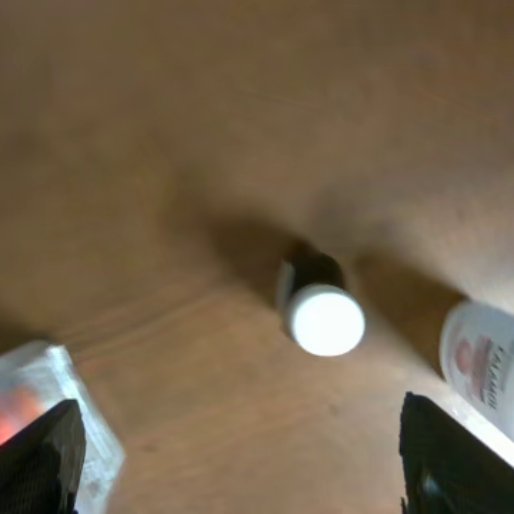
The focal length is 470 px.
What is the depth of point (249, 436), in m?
0.329
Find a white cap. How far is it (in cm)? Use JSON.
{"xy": [324, 316], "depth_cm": 20.4}
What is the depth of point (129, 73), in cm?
31.3
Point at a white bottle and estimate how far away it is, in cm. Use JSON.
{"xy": [511, 366], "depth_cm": 22.6}
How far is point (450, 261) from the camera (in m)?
0.308
